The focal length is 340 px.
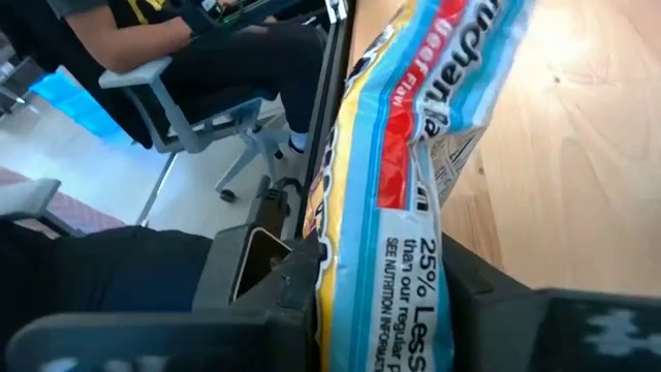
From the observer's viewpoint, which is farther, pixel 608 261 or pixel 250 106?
pixel 250 106

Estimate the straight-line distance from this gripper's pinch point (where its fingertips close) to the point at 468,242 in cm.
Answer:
8.0

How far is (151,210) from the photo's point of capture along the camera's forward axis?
1836 millimetres

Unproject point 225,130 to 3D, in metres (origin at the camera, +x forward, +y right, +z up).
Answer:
(1.246, -0.387, 0.206)

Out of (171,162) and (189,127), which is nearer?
(189,127)

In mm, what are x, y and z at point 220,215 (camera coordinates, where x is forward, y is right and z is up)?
(1539, -501, -135)

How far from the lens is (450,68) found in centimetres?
7.2

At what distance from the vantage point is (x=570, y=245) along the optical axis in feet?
0.468

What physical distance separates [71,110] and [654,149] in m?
3.386

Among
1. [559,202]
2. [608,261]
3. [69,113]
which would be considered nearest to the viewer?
[608,261]

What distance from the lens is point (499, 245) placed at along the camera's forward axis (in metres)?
0.156

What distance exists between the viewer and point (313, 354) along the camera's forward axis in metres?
0.062

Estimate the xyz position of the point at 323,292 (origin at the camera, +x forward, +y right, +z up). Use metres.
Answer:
(0.061, -0.001, -0.020)

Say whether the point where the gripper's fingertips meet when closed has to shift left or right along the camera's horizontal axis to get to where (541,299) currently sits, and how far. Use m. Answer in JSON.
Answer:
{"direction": "right", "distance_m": 0.017}

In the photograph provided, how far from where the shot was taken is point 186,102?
3.496ft

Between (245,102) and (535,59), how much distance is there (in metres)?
1.017

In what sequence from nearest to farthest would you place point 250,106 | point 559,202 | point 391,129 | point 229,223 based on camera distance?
point 391,129, point 559,202, point 250,106, point 229,223

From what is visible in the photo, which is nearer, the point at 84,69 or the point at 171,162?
the point at 84,69

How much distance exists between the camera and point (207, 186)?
1.720 meters

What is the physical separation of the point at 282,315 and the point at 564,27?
0.267 meters

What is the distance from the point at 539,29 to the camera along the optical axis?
0.745 ft

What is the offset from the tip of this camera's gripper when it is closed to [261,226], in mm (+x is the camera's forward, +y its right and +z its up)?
(54, -43, -1)

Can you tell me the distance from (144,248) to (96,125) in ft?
8.913

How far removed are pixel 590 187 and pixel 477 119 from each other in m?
0.116

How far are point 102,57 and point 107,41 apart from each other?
5.0cm

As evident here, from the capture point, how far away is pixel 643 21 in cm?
19.3

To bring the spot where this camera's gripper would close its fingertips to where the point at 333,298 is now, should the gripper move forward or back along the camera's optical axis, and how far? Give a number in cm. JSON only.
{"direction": "back", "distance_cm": 5.0}
